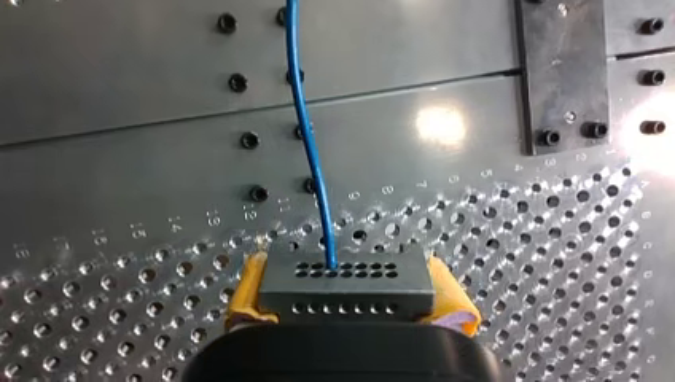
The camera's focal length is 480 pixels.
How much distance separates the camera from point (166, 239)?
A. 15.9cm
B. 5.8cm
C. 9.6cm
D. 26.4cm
D
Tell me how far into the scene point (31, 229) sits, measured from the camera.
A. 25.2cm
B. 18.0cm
A
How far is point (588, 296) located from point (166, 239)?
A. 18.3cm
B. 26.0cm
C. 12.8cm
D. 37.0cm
B
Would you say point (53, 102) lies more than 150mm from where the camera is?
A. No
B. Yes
B
